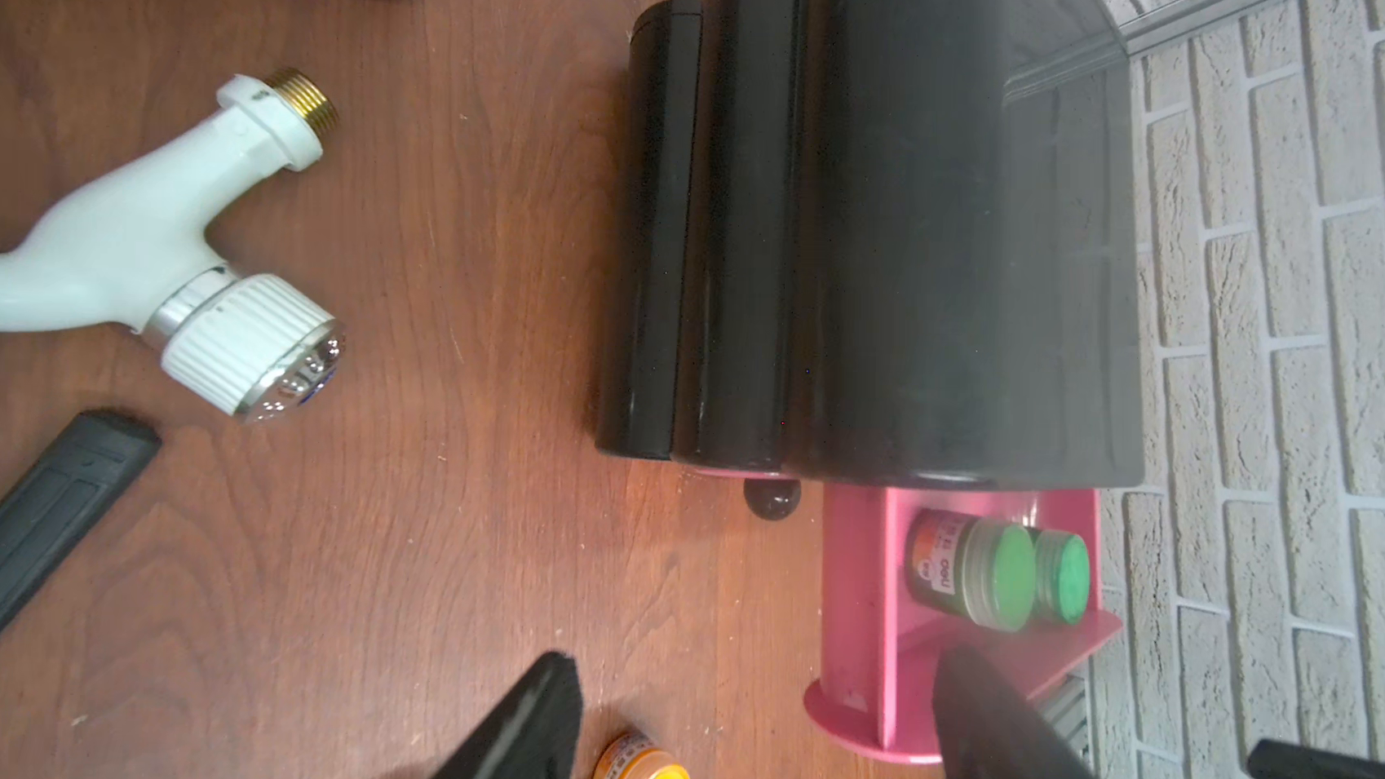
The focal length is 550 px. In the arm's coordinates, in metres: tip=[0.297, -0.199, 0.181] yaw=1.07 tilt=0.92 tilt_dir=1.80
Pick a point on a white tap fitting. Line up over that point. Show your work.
White tap fitting: pixel (114, 259)
Spot straight below the gripper: (459, 516)
Gap right in the picture ≈ -0.093 m
Gap up in the picture ≈ 0.078 m
Picture right, in the arm's axes = (cos(yaw), sin(yaw)) = (cos(1.07), sin(1.07)) = (0.480, 0.877)
Picture up, in the arm's axes = (-sin(yaw), cos(yaw)) = (-0.877, 0.480)
Move = gap right × picture right + gap up × picture up = -0.093 × (0.480, 0.877) + 0.078 × (-0.877, 0.480) = (-0.113, -0.044) m
New position = tip + move = (0.297, -0.199) + (-0.113, -0.044) = (0.184, -0.243) m
Distance to move = √((-0.113)² + (-0.044)²) = 0.121 m
Lined up already (within 0.02 m)? 0.121 ≥ 0.02, so no
